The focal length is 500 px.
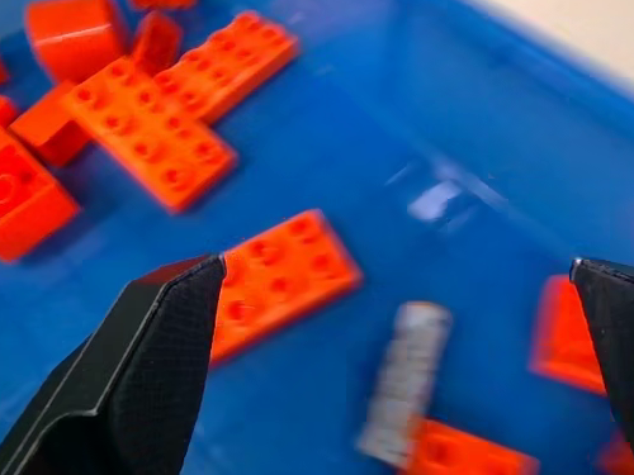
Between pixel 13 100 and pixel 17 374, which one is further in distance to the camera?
pixel 13 100

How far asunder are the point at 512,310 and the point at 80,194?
15.9 centimetres

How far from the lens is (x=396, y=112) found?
0.20 m

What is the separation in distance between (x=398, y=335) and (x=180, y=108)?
0.12 meters

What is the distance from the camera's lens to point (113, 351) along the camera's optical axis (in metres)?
0.07

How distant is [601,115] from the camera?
0.17 meters

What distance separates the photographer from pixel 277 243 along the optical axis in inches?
6.47

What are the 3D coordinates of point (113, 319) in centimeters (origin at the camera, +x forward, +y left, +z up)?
(7.1, 2.9, -1.2)

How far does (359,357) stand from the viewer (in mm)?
150

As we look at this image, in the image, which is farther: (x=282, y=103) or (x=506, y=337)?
(x=282, y=103)

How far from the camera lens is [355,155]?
0.19m

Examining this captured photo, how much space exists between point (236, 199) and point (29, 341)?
8.2 cm

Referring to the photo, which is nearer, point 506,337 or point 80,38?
point 506,337

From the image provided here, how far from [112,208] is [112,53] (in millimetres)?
71

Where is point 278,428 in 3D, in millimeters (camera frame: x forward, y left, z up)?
(141, 11, -54)

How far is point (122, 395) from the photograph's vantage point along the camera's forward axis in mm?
61

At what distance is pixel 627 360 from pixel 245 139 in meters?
0.15

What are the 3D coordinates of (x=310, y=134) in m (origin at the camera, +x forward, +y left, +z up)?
(0.196, 0.003, 0.040)

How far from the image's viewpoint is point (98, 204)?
184mm

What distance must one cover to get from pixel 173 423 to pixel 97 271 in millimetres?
110

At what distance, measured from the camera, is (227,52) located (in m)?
0.22
